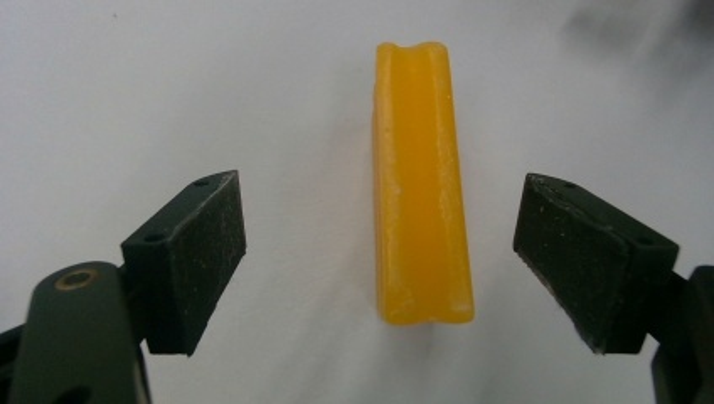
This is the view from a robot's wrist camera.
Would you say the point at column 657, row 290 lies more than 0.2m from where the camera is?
No
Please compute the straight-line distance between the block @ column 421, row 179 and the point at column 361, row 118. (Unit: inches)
~3.7in
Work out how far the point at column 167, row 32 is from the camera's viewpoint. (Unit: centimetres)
It's about 23.1cm away.
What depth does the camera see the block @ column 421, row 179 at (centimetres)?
Depth: 13.1cm.
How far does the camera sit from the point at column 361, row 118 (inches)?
Somewhere near 8.4in.
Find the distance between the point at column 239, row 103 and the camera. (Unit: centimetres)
Approximately 21.6cm.
